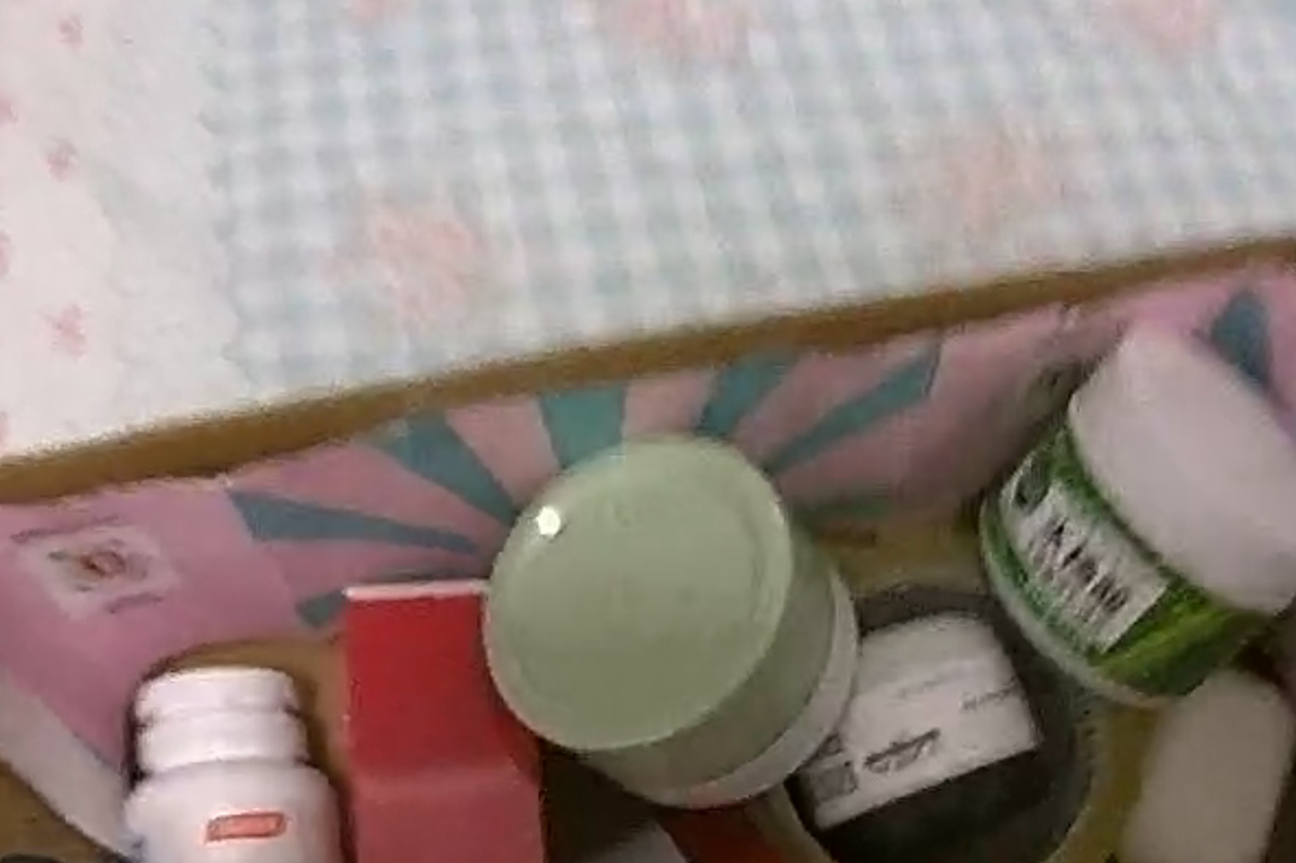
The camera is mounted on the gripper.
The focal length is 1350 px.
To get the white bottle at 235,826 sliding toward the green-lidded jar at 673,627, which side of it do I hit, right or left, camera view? left
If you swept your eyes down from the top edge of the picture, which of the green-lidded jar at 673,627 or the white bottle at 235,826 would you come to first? the green-lidded jar
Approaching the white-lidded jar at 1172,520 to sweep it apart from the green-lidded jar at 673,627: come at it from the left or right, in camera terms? left
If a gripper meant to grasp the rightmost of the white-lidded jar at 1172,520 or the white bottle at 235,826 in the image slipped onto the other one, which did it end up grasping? the white bottle
